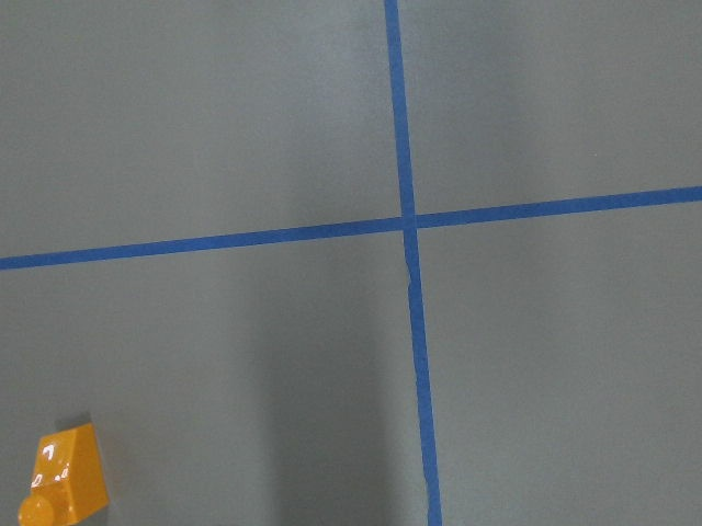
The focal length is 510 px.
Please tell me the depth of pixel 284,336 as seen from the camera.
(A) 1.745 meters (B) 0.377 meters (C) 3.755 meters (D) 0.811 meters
(B)
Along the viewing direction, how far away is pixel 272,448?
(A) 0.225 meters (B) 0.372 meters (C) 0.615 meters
(B)
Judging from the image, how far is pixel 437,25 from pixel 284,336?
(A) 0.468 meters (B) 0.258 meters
(B)
